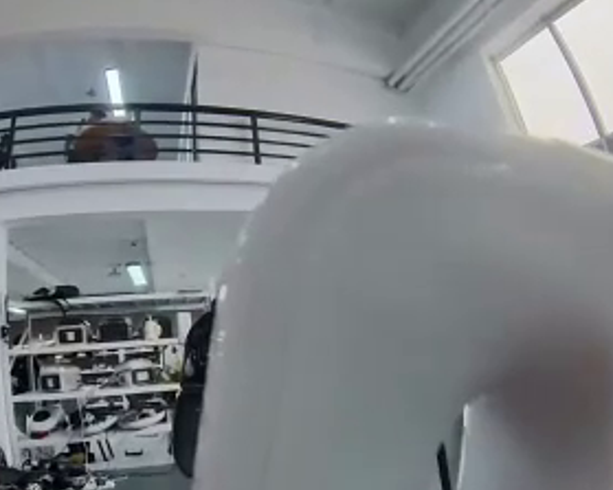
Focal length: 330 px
Query: How far into the scene is the spot at pixel x=165, y=47, counting from the camera (m)?
Result: Around 4.26 metres
Query: How far into the scene is the spot at pixel x=363, y=207, counting from the camera (m)?
Result: Around 0.12 metres
Query: How far into the scene is the spot at pixel x=198, y=97, counting from the camera (m)?
Result: Around 3.74 metres
Query: How far into the scene is the spot at pixel x=190, y=174, counting from the camera (m)?
Result: Around 2.94 metres
Query: How far into the scene is the spot at pixel x=280, y=82, counting from the camera (m)?
Result: Around 4.14 metres
Query: How far into the scene is the spot at pixel x=179, y=108, counting from the camera (m)?
Result: Around 3.29 metres
Query: What is the depth value of the spot at pixel x=93, y=203 (m)?
Result: Around 2.58 metres
Query: The spot at pixel x=93, y=203 is how far from the spot at pixel x=179, y=108 (m)?
Result: Around 1.36 metres
